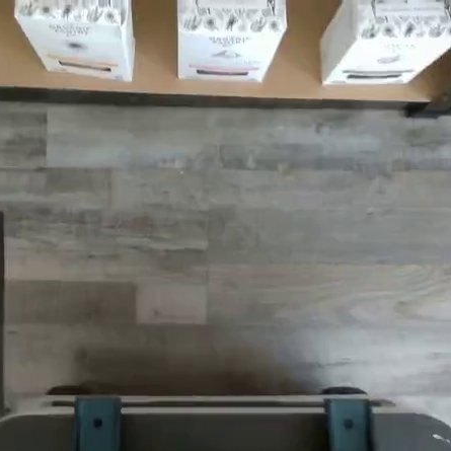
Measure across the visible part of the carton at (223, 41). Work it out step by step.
Physical size ~ 11.7 cm
Edge pixels: (178, 41), (280, 41)
Apparent size = 280 - 178 = 102 px
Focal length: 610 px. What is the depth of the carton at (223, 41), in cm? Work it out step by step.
Depth = focal length * physical size / apparent size = 610 * 11.7 / 102 = 70.0 cm
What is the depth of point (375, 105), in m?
0.92
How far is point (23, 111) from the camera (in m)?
0.93
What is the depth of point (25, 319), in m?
0.92
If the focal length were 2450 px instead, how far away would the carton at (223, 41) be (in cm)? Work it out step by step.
Depth = focal length * physical size / apparent size = 2450 * 11.7 / 102 = 281.0 cm
